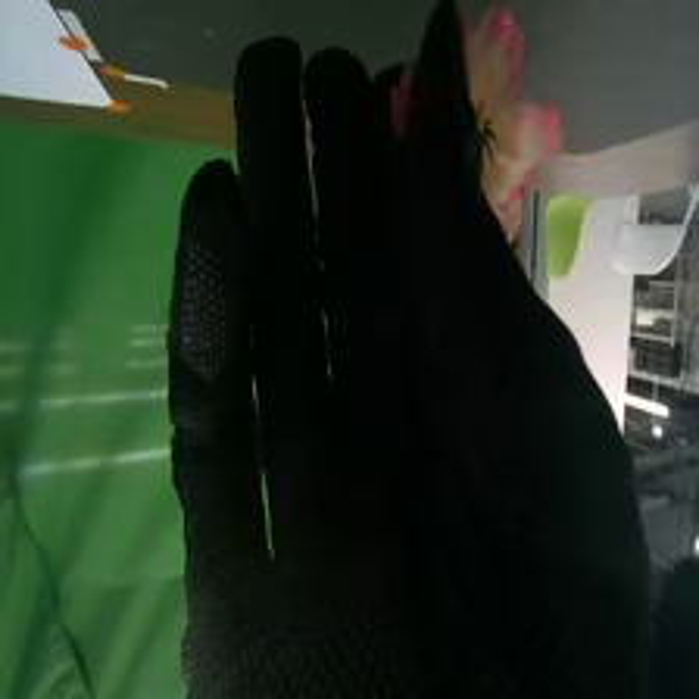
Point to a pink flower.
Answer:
(516, 132)

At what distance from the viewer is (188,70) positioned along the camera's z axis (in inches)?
9.21

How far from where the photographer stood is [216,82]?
25.0 cm

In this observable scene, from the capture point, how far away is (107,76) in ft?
0.789
